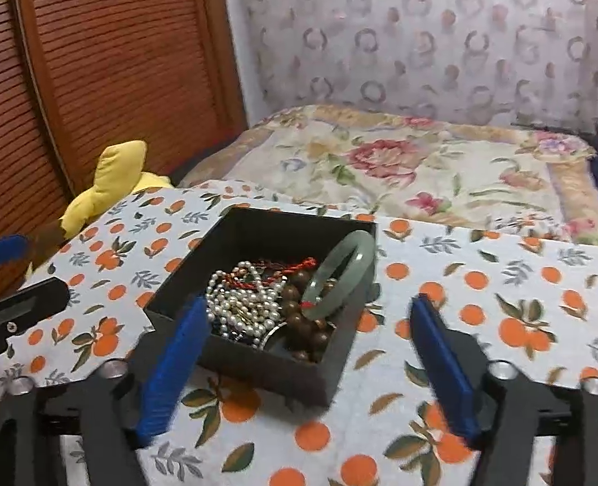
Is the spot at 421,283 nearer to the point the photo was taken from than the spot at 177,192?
yes
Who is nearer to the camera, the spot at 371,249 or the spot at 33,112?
the spot at 371,249
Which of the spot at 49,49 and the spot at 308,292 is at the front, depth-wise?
the spot at 308,292
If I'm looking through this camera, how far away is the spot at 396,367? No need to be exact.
220 millimetres
